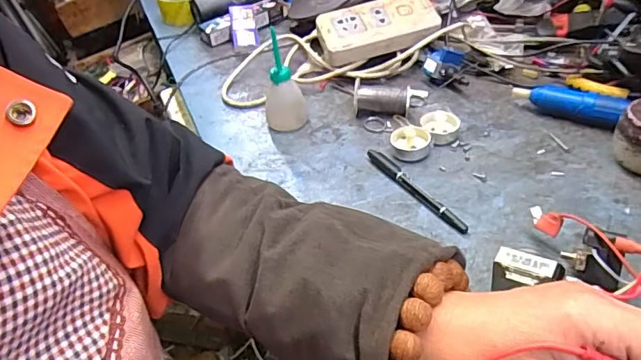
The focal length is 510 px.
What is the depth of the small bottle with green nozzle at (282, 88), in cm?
55.7
